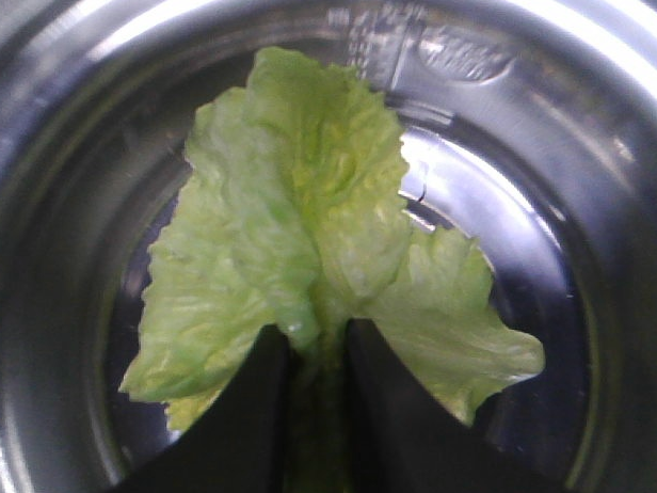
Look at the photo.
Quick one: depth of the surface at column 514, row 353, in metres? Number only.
0.147
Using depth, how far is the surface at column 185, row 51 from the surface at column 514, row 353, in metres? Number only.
0.124
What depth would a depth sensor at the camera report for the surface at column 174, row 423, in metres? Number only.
0.130
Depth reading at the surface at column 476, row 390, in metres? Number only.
0.141
